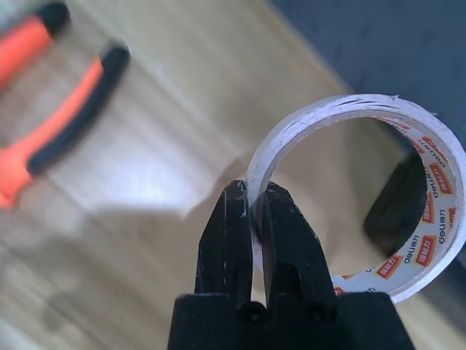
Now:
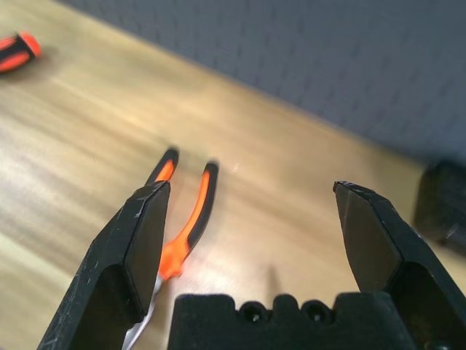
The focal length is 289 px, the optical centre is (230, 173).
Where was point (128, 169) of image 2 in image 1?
out of view
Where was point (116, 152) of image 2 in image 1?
out of view
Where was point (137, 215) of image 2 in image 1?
on the gripper
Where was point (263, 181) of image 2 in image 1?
[194, 103]
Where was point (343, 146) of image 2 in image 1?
[322, 92]
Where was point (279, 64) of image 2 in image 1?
out of view
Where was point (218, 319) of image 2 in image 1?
on the gripper
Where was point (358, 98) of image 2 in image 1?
[372, 25]
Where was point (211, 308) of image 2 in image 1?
on the gripper
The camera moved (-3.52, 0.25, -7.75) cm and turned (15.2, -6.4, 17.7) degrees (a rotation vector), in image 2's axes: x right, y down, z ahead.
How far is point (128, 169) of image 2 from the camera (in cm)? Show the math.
Same point in image 1: out of view, so can't triangulate
Depth by eye ≈ 24.3 cm
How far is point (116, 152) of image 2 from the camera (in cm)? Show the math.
Same point in image 1: out of view, so can't triangulate
Depth by eye ≈ 25.1 cm
